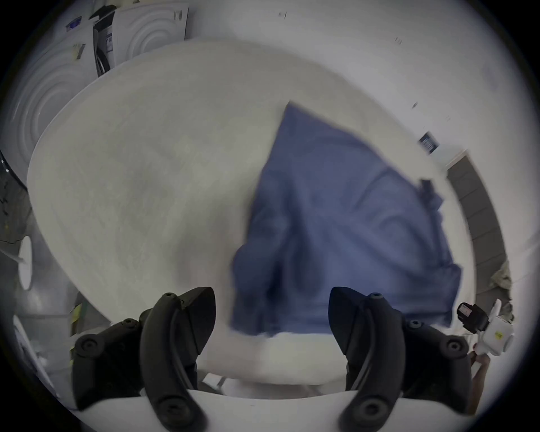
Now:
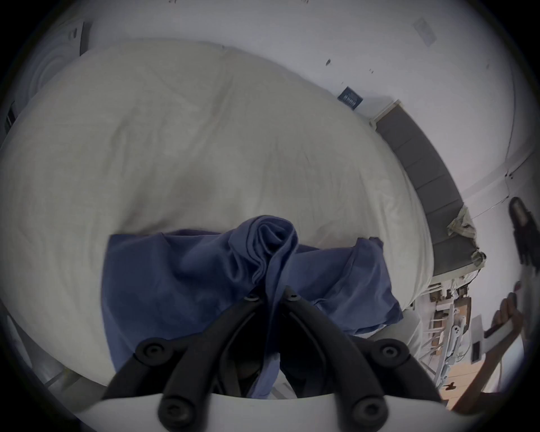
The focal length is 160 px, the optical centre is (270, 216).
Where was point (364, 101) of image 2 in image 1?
[439, 147]
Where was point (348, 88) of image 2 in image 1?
[428, 132]
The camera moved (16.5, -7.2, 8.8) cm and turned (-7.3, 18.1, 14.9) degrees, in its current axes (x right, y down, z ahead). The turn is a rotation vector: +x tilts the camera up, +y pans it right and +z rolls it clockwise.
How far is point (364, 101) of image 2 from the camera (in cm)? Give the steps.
Match in image 1: (439, 147)
Lens distortion: too large to triangulate
Depth ≈ 84.9 cm
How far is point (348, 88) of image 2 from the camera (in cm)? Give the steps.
Match in image 1: (428, 132)
Lens distortion: too large to triangulate
Depth ≈ 77.4 cm
